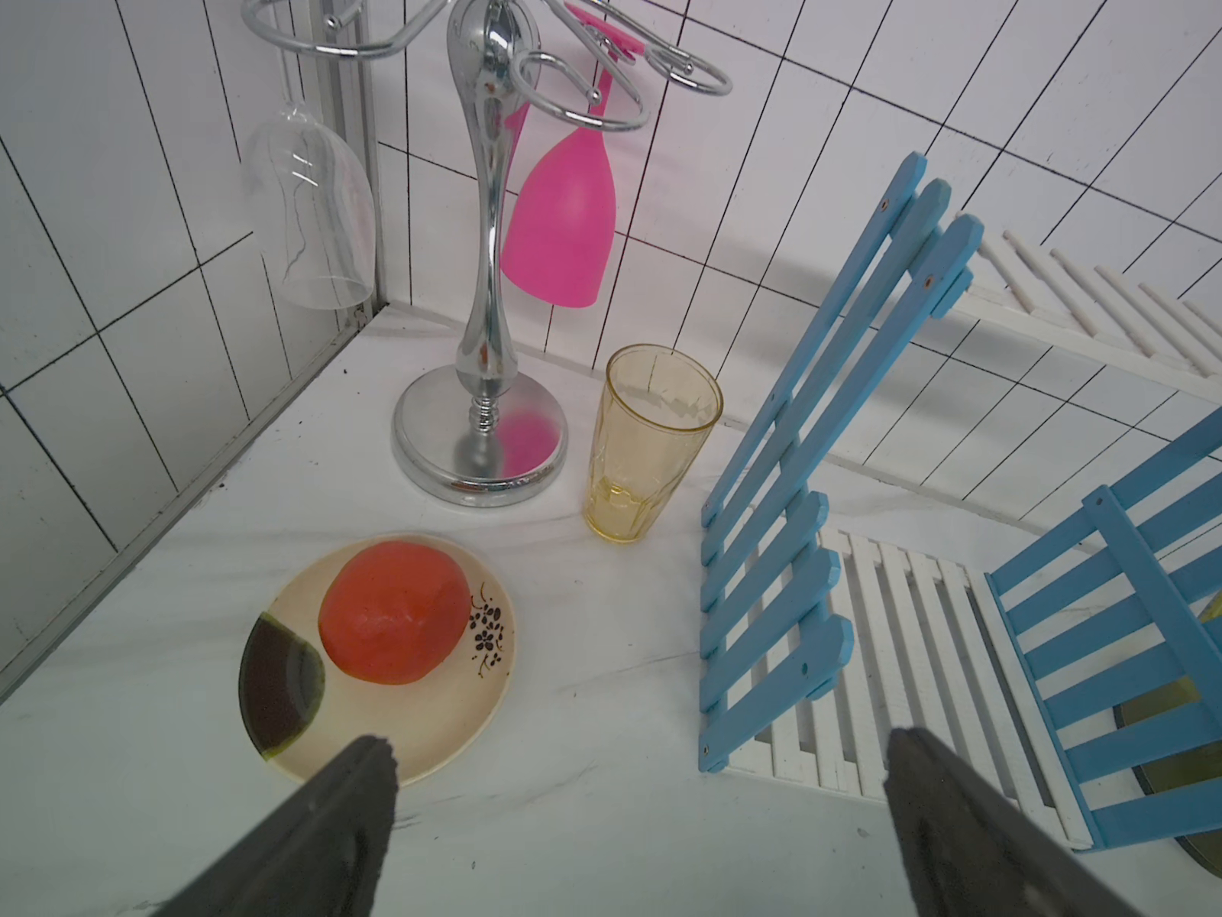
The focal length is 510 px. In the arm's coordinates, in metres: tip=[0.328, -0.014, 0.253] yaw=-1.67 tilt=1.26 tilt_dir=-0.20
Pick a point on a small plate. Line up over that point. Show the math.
Small plate: at (309, 708)
Where the gripper would land: (477, 905)
Offset right in the image ≈ -0.109 m
Offset up in the image ≈ 0.078 m
Image right, in the arm's axes = (cos(yaw), sin(yaw)) = (cos(-1.67), sin(-1.67)) = (-0.099, -0.995)
Image up, in the arm's axes = (-sin(yaw), cos(yaw)) = (0.995, -0.099)
Move = offset right * image right + offset up * image up = -0.109 * (-0.099, -0.995) + 0.078 * (0.995, -0.099) = (0.088, 0.101) m
Target = tip + move = (0.328, -0.014) + (0.088, 0.101) = (0.416, 0.087) m
Distance to move = sqrt(0.088^2 + 0.101^2) = 0.134 m
Already lined up (within 0.02 m)? 0.134 >= 0.02, so no
